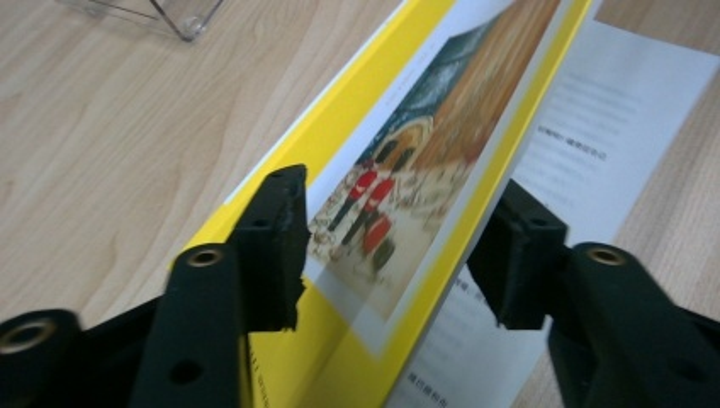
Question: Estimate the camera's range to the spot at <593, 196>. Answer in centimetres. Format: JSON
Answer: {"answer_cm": 15.9}

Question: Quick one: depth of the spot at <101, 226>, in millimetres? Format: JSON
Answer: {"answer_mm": 202}

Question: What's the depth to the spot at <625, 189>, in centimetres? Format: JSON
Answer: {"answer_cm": 15.7}

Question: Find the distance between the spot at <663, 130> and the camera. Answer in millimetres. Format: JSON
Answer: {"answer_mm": 164}

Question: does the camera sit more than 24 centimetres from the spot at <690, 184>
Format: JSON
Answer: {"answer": false}

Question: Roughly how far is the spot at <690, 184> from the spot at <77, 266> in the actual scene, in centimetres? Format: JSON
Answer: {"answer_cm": 29.5}

